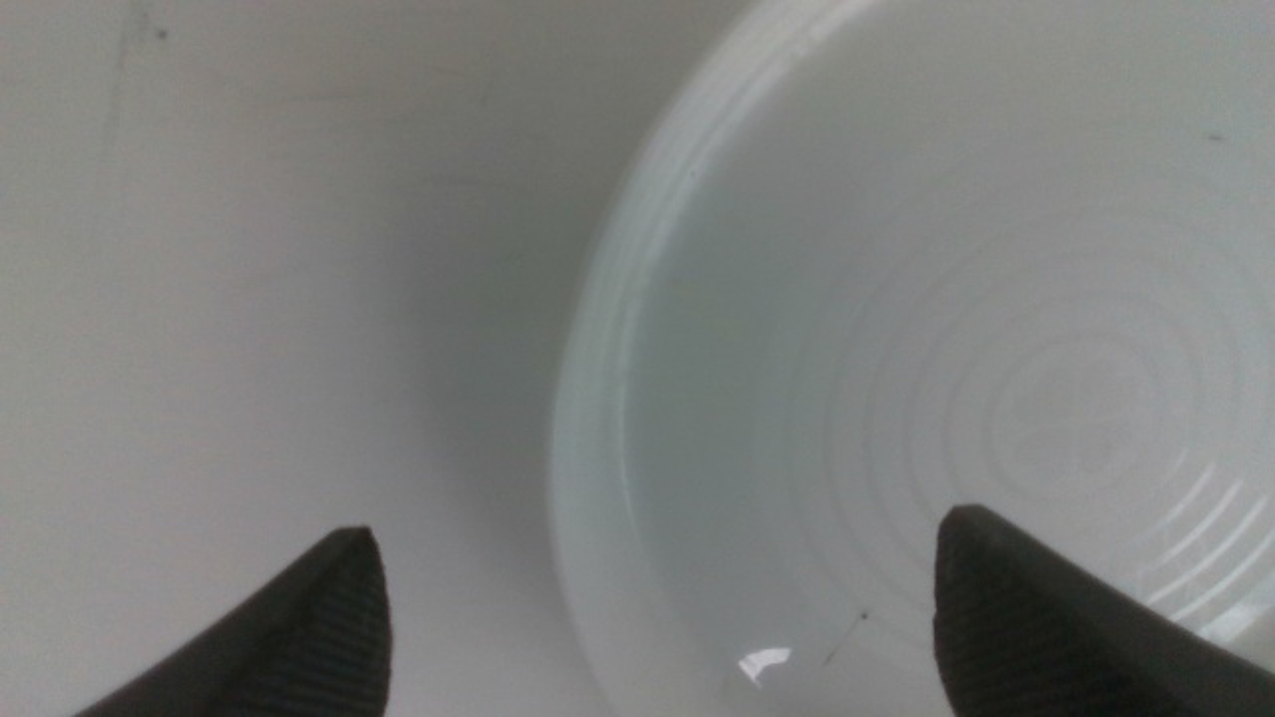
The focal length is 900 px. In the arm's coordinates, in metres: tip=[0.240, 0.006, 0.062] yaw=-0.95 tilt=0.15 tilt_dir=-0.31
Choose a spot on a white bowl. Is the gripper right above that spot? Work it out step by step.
White bowl: at (937, 379)
Going straight down, the gripper lands at: (632, 477)
Offset right in the image ~ 0.052 m
Offset up in the image ~ 0.016 m
Image right, in the arm's axes = (cos(yaw), sin(yaw)) = (cos(-0.95), sin(-0.95)) = (0.582, -0.813)
Image up, in the arm's axes = (-sin(yaw), cos(yaw)) = (0.813, 0.582)
Move = offset right * image right + offset up * image up = 0.052 * (0.582, -0.813) + 0.016 * (0.813, 0.582) = (0.043, -0.033) m
New position = tip + move = (0.240, 0.006) + (0.043, -0.033) = (0.283, -0.027) m
Length of the move = sqrt(0.043**2 + (-0.033)**2) = 0.054 m
Lined up (within 0.02 m)? 0.054 >= 0.02, so no
